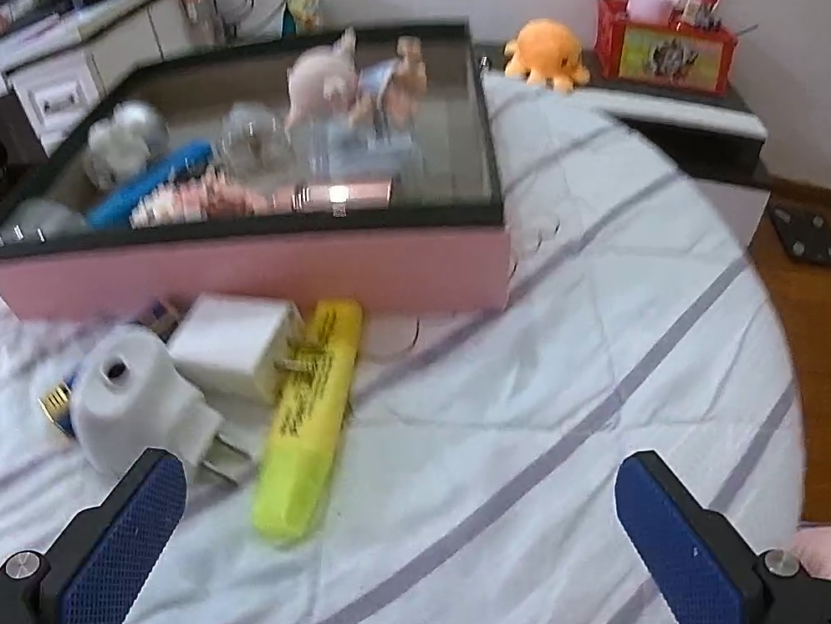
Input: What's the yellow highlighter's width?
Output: 1.1 inches
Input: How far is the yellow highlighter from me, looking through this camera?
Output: 7.3 inches
